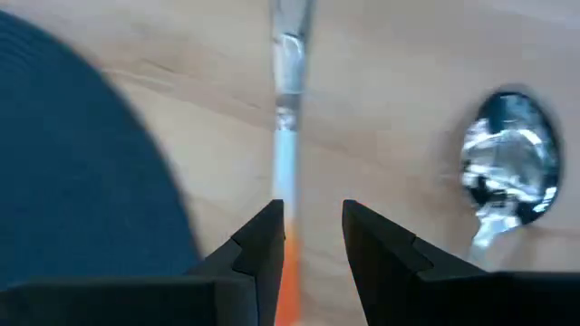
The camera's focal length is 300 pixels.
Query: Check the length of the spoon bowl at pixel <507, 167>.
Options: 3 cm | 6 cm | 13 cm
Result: 6 cm
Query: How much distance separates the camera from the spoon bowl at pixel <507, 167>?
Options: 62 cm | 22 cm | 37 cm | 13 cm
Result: 13 cm
